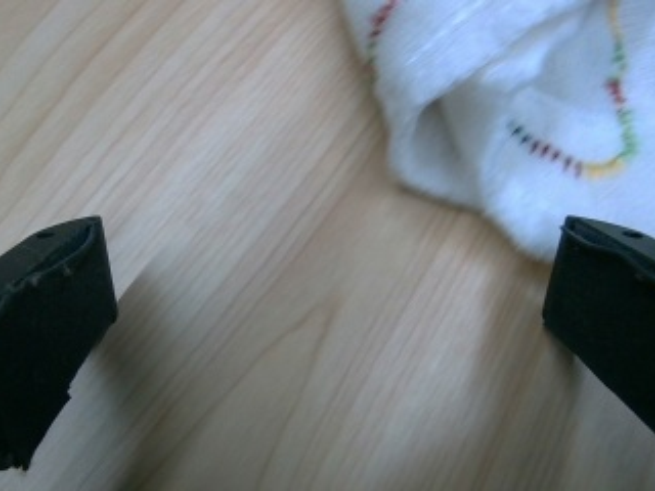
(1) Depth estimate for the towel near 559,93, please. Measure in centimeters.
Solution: Approximately 11.5 cm.
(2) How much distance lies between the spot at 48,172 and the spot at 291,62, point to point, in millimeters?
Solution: ~70 mm
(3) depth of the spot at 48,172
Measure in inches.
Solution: 4.1 in, roughly.
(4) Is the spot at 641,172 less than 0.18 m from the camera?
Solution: yes
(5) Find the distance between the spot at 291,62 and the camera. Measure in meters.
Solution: Roughly 0.123 m.
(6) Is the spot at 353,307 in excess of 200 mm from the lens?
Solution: no
